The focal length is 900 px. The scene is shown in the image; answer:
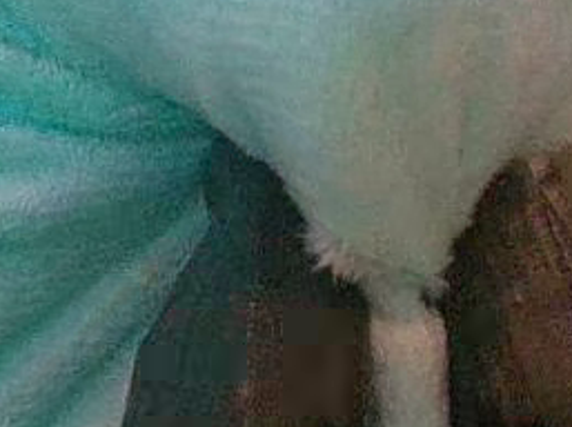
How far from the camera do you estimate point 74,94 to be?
0.090 metres

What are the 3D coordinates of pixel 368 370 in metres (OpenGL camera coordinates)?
(0.006, -0.012, -0.070)

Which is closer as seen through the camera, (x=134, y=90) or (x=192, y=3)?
(x=192, y=3)

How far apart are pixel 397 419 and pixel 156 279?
0.033 m

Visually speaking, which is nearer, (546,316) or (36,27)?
(546,316)

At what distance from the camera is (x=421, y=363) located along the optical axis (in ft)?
0.232

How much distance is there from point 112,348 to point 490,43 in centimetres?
5.1

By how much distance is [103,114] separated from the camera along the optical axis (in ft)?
0.296

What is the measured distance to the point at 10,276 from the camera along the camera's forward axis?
0.092 m

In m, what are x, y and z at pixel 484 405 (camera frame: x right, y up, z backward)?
(0.014, -0.014, -0.069)

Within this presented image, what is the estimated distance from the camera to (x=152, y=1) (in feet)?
0.226

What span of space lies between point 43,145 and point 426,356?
45 millimetres

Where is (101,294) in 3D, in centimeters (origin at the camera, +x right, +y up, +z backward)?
(-1.9, -0.8, -9.5)

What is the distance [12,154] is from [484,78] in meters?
0.050

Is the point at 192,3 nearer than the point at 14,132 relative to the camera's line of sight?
Yes

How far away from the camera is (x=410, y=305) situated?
0.071 m

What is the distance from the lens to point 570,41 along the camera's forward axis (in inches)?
2.66

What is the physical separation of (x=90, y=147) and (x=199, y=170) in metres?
0.011

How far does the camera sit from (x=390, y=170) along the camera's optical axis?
2.60 inches

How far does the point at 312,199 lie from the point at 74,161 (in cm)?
3.4

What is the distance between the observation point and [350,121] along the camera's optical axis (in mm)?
63
